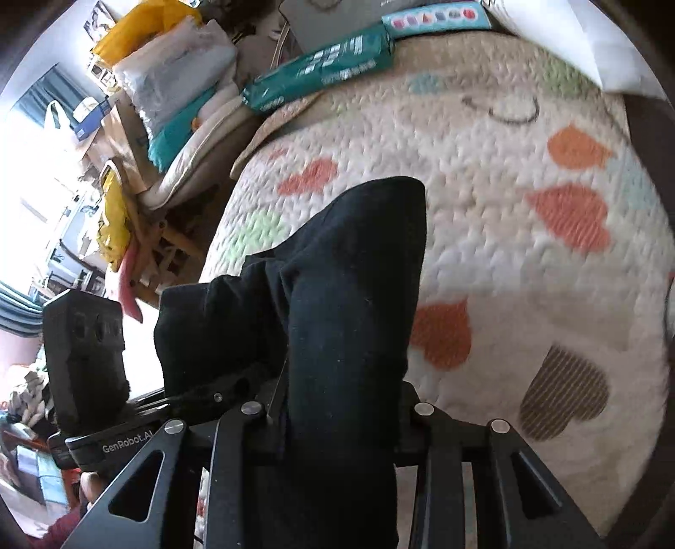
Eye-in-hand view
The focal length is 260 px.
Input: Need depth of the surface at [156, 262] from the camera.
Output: I'd say 80.7 cm.
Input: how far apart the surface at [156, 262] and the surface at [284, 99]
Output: Around 74.6 cm.
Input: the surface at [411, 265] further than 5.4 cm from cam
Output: Yes.
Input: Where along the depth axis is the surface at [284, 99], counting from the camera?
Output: The surface at [284, 99] sits about 40.6 cm away.
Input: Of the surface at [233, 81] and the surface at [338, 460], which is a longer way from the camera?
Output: The surface at [233, 81] sits farther back.
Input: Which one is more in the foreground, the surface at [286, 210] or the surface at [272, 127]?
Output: The surface at [286, 210] is nearer the lens.
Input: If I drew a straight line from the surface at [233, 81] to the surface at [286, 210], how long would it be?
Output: It's about 62.8 cm.
